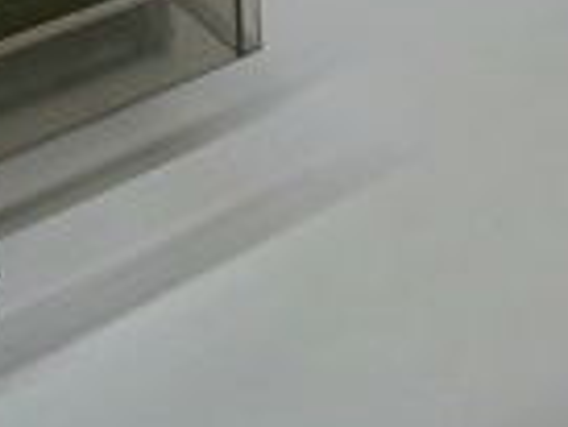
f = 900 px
If you measured from the camera, would the surface at (557, 180) or the surface at (18, 379) be closer?
surface at (18, 379)
Estimate the camera's range to the surface at (296, 155). Measure in cm. Just the number.
26.4
How much depth separates the surface at (184, 395) from the surface at (512, 31)? Measure in cm. Just the number.
10.1
Camera-to-surface at (478, 259) range? Measure in cm. Just the number.
23.0
Could you estimate how far the surface at (167, 387) is from the camera? Measure in cm. Just the number.
20.8
